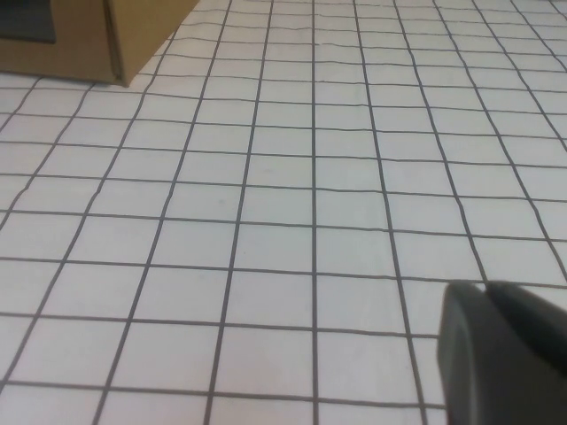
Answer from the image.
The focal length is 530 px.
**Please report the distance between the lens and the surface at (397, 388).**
around 0.250m

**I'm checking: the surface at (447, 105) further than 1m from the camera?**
nope

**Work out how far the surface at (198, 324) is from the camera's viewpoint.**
around 0.276m

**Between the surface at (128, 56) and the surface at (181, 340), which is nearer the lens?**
the surface at (181, 340)

